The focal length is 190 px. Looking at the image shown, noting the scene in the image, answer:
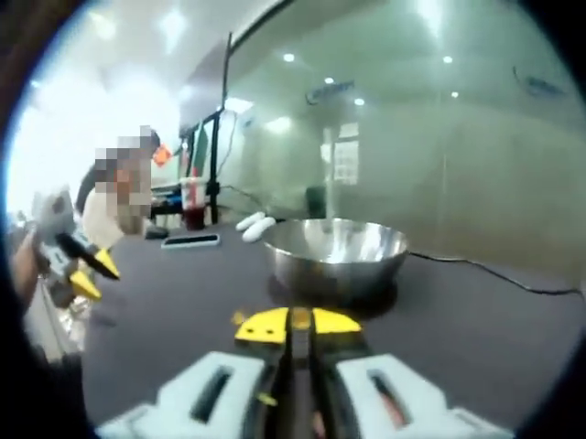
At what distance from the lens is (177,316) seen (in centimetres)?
18.6

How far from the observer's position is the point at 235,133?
114.3 centimetres

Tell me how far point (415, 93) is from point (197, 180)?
2.406 ft

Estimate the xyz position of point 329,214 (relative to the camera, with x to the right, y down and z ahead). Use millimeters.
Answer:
(109, -28, 737)

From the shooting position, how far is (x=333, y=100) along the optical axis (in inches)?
23.69

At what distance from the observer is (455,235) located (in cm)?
38.5

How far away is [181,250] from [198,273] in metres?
0.156

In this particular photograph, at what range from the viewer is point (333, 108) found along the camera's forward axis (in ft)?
2.003

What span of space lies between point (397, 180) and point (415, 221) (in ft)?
0.423

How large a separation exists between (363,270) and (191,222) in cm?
61.9

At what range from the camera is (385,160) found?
0.519 meters

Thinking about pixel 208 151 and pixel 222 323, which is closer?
pixel 222 323

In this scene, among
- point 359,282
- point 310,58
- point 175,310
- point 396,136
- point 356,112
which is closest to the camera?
point 359,282

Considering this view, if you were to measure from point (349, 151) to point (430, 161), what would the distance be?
27.9cm

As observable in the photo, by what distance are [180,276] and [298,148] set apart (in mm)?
671

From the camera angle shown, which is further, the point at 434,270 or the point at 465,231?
the point at 465,231

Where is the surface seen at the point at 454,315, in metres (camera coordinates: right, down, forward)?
(0.208, 0.128, 0.175)

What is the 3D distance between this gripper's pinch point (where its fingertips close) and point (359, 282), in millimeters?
63

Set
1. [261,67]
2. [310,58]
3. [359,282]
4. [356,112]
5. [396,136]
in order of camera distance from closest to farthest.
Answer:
[359,282], [396,136], [356,112], [310,58], [261,67]

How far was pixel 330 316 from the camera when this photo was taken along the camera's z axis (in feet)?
0.321

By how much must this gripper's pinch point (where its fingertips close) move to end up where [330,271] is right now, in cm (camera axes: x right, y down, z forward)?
(1.6, -1.1, 4.1)

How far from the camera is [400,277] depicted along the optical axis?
12.03 inches

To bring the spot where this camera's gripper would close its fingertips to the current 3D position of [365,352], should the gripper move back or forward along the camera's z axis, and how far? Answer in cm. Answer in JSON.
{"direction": "back", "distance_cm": 6.8}

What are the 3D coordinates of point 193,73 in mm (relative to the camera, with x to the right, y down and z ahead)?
(-574, -796, 683)

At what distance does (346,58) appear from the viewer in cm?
50.8

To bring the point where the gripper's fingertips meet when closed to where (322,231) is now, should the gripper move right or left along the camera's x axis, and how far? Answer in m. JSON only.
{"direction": "right", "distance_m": 0.027}

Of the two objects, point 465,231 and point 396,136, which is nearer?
point 465,231
